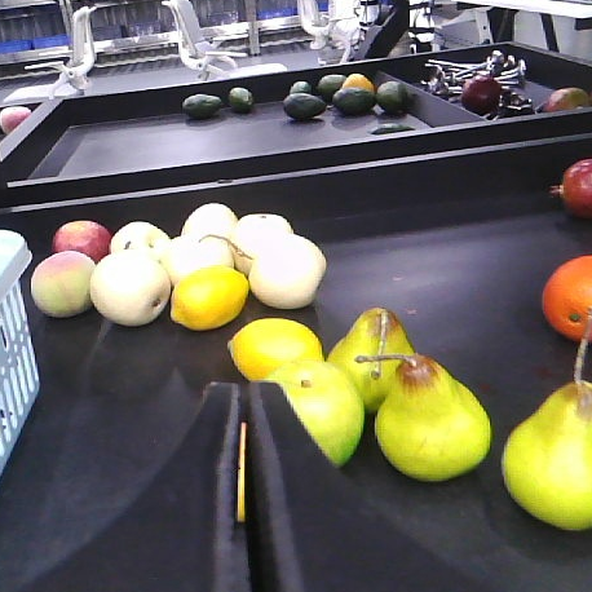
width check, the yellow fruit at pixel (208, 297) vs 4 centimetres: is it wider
Yes
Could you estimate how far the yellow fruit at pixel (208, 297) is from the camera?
0.656 metres
